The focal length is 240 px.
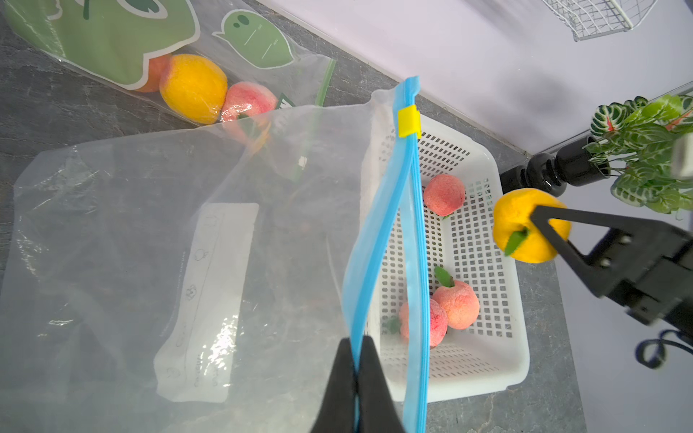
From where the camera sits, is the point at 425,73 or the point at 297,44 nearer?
the point at 297,44

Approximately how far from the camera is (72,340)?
226 millimetres

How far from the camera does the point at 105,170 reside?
270mm

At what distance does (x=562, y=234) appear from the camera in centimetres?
20.9

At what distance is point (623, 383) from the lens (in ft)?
1.676

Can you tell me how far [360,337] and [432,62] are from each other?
2.016 ft

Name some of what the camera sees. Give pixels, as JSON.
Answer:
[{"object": "small yellow slider", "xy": [408, 121]}, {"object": "clear plastic zip-top bag", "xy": [150, 224]}]

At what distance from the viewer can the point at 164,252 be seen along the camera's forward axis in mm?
274

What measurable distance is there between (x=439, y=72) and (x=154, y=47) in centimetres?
53.9

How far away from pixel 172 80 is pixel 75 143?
0.122 meters

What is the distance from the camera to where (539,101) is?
608mm

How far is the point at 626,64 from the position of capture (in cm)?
51.3

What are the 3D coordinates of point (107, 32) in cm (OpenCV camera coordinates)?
(-25.0, -17.4, 25.1)

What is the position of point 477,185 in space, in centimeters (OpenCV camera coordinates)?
(23.3, -4.7, 44.6)

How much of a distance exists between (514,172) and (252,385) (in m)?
0.669

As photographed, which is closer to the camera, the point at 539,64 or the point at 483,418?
the point at 483,418

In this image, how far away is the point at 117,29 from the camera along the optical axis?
251mm

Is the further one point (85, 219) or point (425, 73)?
point (425, 73)
